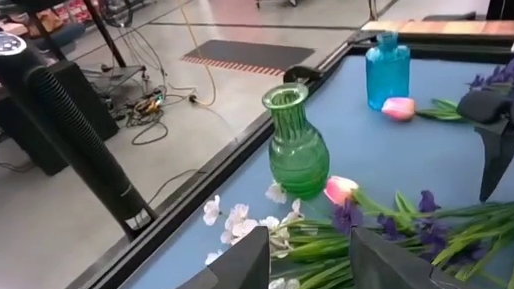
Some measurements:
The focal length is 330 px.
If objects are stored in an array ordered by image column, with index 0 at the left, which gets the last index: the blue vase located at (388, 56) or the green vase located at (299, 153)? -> the blue vase
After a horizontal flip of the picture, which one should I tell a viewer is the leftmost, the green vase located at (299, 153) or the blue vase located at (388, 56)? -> the blue vase
